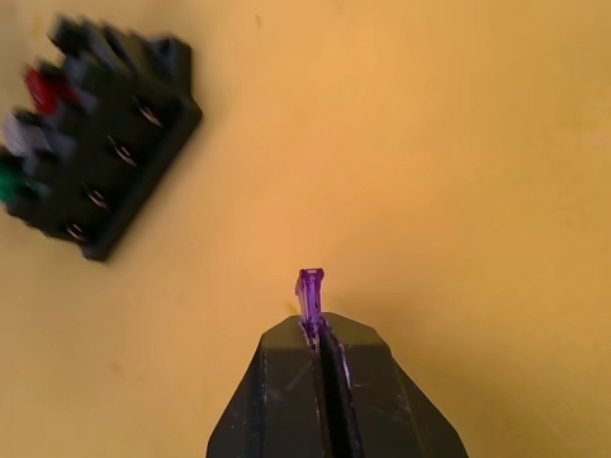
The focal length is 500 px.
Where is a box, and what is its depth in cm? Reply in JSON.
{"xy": [98, 141], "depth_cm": 14.5}
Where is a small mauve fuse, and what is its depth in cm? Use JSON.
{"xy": [311, 293], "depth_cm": 10.0}
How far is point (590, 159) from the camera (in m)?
0.082
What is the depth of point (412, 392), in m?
0.075
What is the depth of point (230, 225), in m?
0.135
